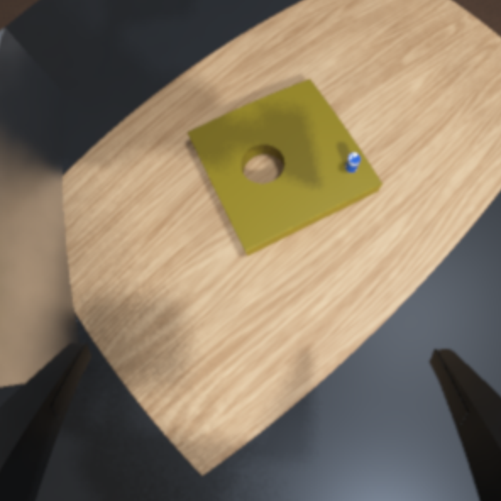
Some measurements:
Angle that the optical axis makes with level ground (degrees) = 76
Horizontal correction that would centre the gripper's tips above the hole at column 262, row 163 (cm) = 10
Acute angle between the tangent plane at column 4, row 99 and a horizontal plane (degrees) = 90
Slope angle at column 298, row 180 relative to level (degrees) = 0
